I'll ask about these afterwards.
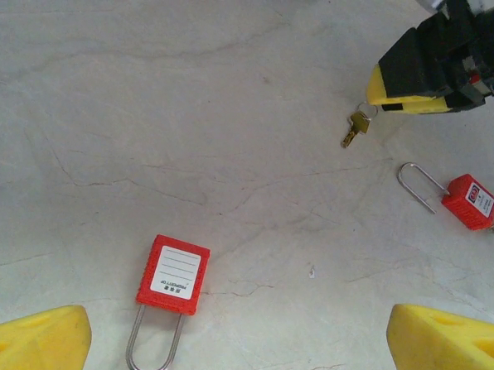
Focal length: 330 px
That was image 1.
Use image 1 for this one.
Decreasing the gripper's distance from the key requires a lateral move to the right.
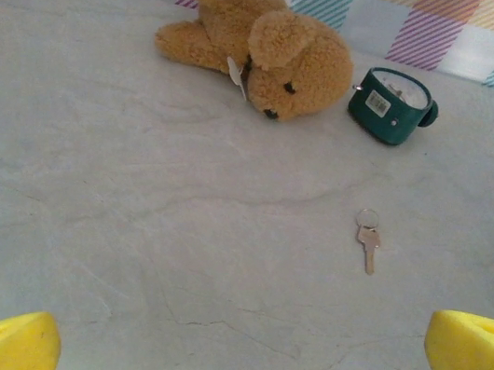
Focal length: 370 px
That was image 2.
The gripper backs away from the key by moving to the left.
